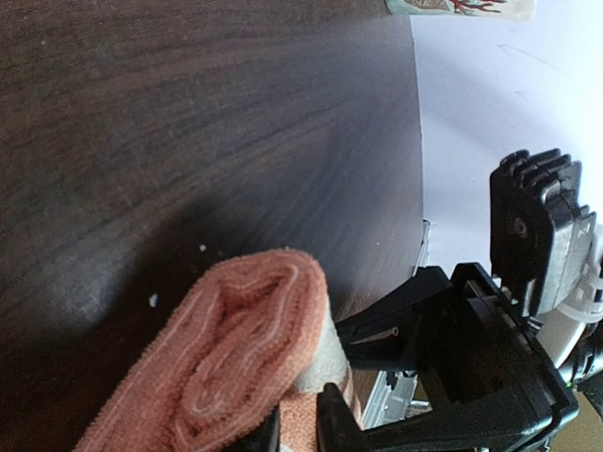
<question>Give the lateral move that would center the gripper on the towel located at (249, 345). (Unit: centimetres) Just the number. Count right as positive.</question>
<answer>-1.1</answer>
